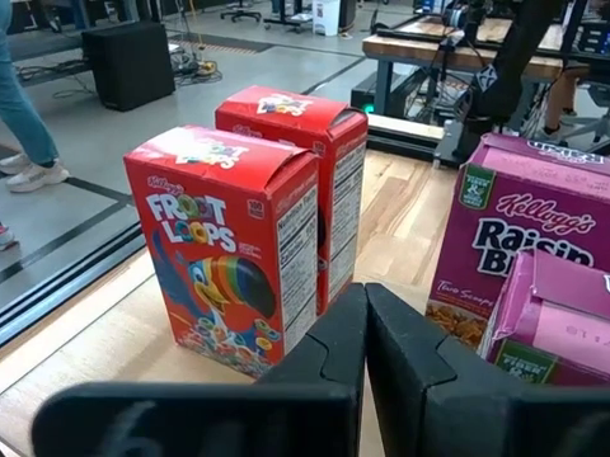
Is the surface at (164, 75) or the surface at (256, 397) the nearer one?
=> The surface at (256, 397)
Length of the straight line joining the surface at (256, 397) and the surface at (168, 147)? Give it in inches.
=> 6.3 inches
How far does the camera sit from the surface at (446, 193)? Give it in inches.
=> 26.7 inches
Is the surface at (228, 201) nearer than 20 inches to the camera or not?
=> Yes
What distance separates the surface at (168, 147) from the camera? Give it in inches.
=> 7.0 inches
